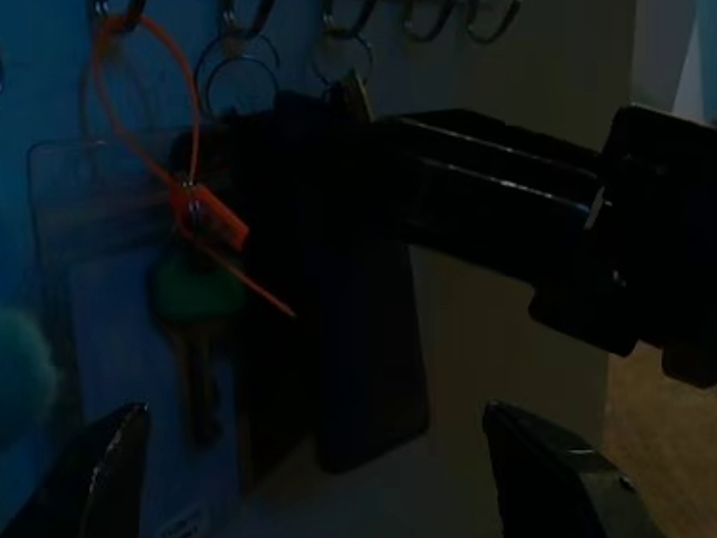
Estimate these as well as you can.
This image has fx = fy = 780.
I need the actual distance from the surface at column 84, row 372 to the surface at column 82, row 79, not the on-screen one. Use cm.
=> 6.7cm.
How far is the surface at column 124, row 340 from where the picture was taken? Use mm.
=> 180mm.
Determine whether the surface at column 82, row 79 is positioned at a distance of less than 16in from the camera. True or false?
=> True.
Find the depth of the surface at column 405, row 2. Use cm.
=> 27.3cm.
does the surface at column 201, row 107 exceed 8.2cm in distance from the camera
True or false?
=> True.
